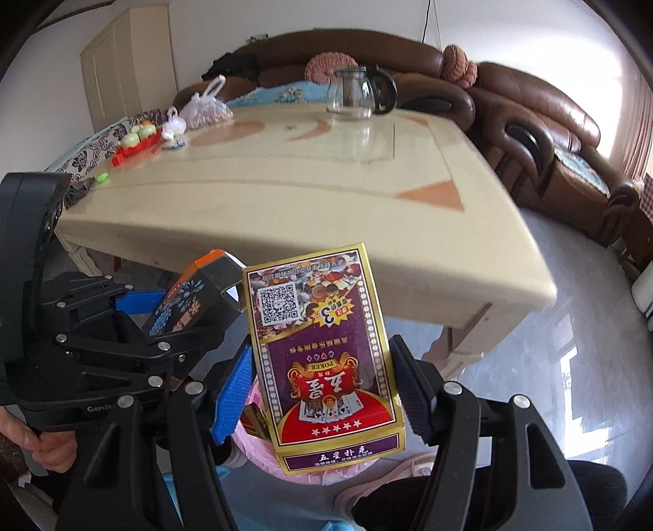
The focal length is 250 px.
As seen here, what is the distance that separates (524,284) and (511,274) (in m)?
0.019

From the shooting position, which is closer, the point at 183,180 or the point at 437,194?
the point at 437,194

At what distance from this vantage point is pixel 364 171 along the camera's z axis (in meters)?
0.354

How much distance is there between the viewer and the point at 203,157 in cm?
43.8

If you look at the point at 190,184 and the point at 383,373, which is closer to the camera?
the point at 383,373

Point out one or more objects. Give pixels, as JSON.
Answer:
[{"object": "glass pot", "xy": [359, 96]}]

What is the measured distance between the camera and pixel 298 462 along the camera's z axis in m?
0.088

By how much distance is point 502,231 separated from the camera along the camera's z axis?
264mm

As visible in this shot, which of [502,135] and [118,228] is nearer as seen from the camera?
[118,228]

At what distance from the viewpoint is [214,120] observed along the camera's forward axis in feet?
2.127

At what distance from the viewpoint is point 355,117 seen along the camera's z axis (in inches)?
21.62

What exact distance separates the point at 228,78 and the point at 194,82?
1.109 m

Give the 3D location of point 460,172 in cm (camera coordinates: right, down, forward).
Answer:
(24.4, -18.2, 37.2)

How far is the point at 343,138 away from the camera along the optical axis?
464 millimetres

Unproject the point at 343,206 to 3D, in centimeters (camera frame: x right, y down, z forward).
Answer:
(2.4, -8.1, 28.9)

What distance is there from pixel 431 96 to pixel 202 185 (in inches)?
45.54

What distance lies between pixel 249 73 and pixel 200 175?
5.540 ft

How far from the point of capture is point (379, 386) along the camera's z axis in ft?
0.318
